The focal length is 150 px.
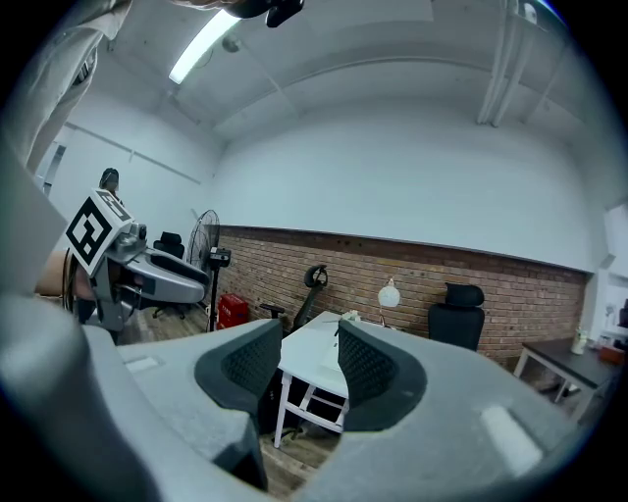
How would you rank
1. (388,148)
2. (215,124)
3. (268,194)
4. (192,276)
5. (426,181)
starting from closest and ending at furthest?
(192,276), (426,181), (388,148), (268,194), (215,124)

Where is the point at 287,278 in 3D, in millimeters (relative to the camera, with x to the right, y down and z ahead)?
(-235, 321, 1456)

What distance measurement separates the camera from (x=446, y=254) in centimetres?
89.1

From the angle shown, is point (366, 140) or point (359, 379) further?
point (366, 140)

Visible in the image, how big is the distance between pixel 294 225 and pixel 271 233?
419 millimetres

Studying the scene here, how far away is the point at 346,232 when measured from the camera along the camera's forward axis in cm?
113.7

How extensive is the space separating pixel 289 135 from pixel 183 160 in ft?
5.902

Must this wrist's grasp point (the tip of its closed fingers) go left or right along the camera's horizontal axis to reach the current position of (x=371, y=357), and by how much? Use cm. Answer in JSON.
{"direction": "right", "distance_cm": 3.8}

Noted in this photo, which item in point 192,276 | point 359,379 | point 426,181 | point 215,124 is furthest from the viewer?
point 215,124

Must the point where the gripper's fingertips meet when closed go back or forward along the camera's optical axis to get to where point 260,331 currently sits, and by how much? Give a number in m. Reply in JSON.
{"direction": "back", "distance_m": 0.029}

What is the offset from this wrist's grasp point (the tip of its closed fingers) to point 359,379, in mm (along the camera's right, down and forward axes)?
(35, 25, -39)

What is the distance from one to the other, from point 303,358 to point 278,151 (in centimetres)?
200.7

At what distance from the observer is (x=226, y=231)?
2.059 m

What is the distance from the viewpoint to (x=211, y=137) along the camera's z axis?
2000 millimetres

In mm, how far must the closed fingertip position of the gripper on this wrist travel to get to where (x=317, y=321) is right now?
980

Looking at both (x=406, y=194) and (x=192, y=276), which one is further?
(x=406, y=194)

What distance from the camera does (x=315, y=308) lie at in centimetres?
128.5

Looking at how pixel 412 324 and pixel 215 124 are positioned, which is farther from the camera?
pixel 215 124

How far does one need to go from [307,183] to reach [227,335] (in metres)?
1.448

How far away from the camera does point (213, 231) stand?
112.7 centimetres

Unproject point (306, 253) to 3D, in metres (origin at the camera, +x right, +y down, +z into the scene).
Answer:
(-0.045, 0.061, 1.410)

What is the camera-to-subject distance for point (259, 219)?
1574mm

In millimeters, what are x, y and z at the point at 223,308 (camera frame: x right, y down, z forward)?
(-1064, 743, 1559)

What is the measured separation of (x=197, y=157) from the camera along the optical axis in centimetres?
192.1

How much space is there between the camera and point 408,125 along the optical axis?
98.1cm

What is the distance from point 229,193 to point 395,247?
2220 mm

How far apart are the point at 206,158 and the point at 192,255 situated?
214.1 cm
